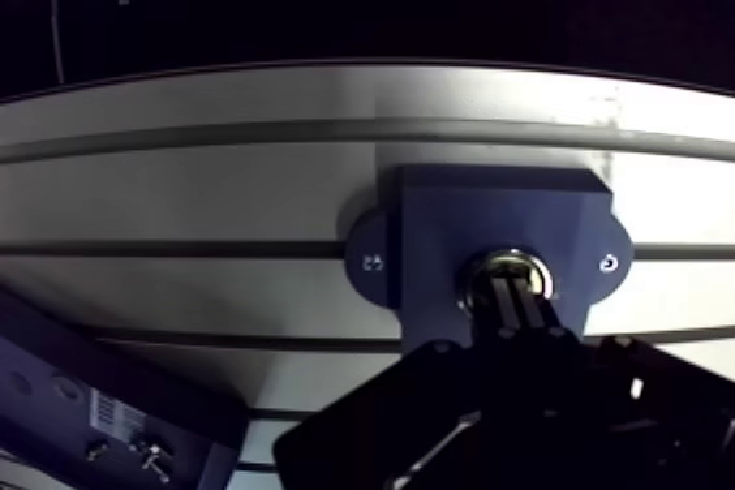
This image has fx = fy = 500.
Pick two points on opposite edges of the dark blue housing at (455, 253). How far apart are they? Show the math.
Actual size ≈ 11.6 cm
Endpoints: (344, 264), (628, 236)
Size in pixels = √((628 − 344)² + (264 − 236)²) = 285 px
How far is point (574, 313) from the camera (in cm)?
18.9
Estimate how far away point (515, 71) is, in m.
0.17
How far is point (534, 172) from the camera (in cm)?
17.8
